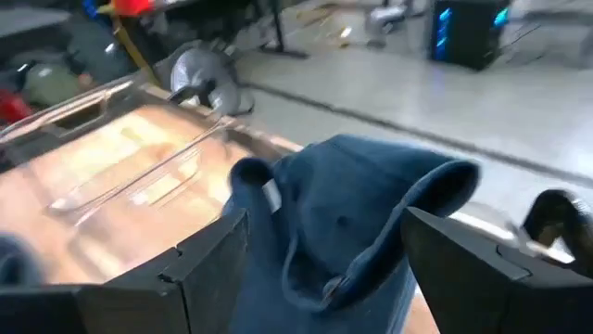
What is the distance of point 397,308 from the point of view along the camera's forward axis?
147 mm

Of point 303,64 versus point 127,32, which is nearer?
point 127,32

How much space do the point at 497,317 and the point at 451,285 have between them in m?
0.015

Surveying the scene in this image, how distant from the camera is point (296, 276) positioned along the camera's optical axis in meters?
0.218

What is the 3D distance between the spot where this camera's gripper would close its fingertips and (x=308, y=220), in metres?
0.123

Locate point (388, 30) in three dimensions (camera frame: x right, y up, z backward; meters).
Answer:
(1.015, 1.600, -3.463)

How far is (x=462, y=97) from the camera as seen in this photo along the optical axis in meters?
2.131

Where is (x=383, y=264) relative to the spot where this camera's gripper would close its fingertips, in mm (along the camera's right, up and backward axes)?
(36, -36, -60)

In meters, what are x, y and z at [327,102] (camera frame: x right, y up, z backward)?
(0.207, 0.516, -2.364)

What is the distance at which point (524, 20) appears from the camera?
2.638m

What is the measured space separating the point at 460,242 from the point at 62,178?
22.11 inches

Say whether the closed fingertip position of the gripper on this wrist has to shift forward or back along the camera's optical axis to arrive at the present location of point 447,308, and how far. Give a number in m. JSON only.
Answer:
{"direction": "back", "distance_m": 0.029}

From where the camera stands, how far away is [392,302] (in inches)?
6.00

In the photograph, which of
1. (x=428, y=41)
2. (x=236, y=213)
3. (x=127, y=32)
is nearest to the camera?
(x=236, y=213)

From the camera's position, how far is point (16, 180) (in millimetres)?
471

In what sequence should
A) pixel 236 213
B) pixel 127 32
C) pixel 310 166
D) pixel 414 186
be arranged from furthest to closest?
pixel 127 32, pixel 310 166, pixel 414 186, pixel 236 213

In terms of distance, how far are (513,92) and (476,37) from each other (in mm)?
559

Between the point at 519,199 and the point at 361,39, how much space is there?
100.68 inches

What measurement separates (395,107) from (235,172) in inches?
81.86

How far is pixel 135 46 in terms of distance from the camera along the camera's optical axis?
87.92 inches

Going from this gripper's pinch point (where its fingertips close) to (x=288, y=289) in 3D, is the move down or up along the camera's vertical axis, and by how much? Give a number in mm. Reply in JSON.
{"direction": "down", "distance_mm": 67}

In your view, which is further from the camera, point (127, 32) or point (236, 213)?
point (127, 32)

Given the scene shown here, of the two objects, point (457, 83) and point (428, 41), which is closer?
point (457, 83)

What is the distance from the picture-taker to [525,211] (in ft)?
4.309

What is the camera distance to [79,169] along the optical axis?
1.547 feet

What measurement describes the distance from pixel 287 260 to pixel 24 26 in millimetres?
1044

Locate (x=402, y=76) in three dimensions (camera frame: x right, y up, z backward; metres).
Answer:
(0.859, 0.775, -2.534)
